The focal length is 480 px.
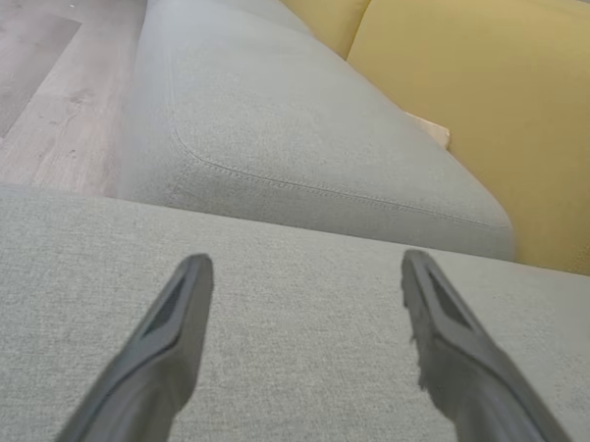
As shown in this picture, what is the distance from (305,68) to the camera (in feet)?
3.21

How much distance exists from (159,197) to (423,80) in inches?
32.36

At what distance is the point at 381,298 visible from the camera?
33.4 centimetres

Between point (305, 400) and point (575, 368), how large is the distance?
22.3cm

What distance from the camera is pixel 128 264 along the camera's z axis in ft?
0.92

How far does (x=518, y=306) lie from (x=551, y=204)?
424 millimetres

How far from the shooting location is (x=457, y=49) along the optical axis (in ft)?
3.48

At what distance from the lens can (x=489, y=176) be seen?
878mm

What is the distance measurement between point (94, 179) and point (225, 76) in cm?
45.8

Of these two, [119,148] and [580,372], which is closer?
[580,372]

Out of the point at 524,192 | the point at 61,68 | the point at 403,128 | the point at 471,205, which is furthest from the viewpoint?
the point at 61,68

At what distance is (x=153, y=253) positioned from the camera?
0.980ft

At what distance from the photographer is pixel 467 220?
0.68 metres

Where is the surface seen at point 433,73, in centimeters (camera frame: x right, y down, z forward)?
(32.5, -34.9, 112.5)

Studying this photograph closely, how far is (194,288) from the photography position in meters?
0.09

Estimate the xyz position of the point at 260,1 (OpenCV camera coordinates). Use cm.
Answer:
(-12.2, -78.6, 171.9)

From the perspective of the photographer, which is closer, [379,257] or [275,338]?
[275,338]

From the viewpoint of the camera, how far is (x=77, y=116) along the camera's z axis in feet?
4.21

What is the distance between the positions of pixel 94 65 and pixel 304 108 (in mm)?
1232

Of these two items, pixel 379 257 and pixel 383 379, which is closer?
pixel 383 379

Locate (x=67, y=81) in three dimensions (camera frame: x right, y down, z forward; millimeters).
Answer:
(-688, -422, 1458)

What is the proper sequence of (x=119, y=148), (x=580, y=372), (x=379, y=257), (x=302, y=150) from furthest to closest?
(x=119, y=148) → (x=302, y=150) → (x=379, y=257) → (x=580, y=372)

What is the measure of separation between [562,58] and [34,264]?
0.84 meters
